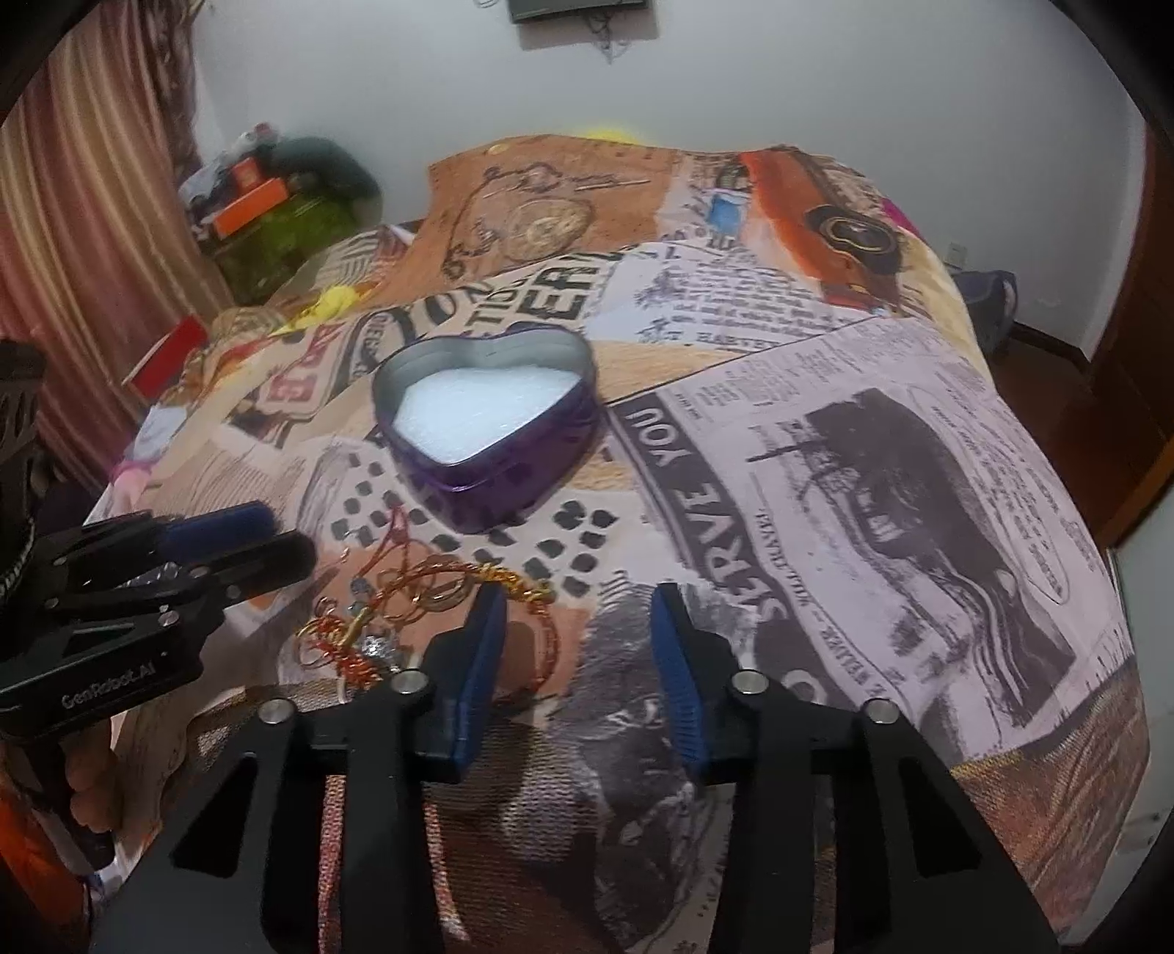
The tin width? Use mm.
92 mm.

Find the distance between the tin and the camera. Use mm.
156 mm.

